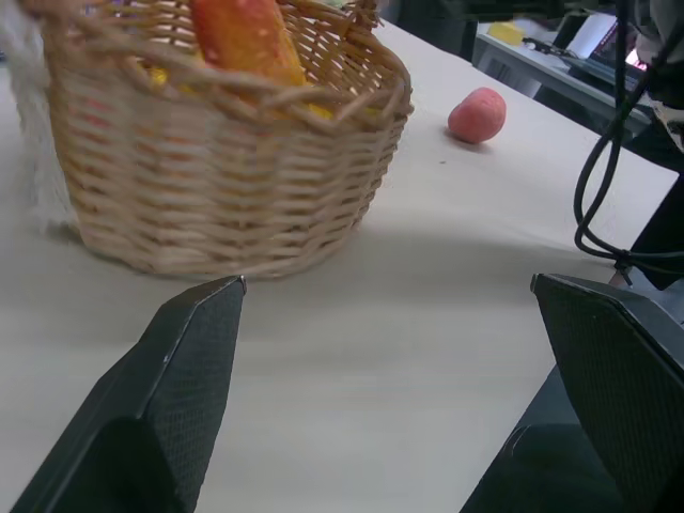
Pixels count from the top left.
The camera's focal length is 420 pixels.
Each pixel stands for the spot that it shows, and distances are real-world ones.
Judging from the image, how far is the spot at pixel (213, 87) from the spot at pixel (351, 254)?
Straight line: 0.143 meters.
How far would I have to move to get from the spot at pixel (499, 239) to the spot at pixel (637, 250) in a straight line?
0.126 meters
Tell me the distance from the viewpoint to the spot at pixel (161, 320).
0.071 meters.
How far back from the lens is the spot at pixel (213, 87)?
It's roughly 0.144 meters from the lens.
